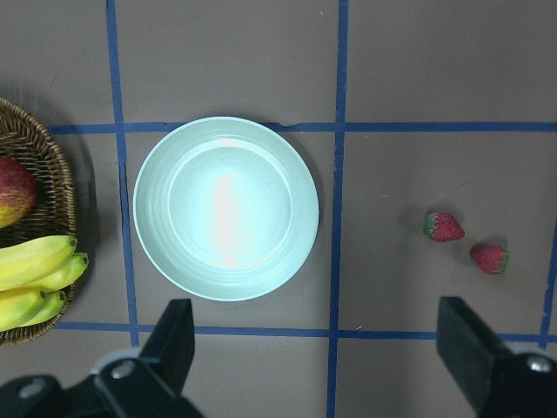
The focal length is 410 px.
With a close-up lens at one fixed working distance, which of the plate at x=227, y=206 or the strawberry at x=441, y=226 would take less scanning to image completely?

the strawberry

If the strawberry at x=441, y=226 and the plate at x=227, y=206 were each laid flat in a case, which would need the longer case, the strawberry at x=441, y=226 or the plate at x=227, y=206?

the plate

